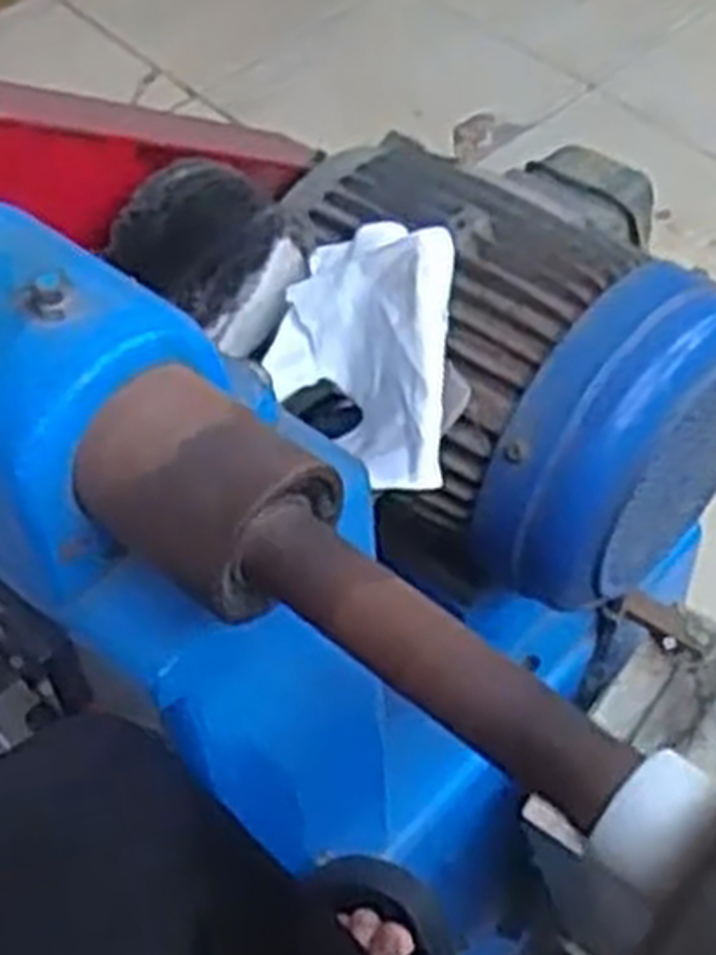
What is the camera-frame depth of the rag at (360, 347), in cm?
73.1
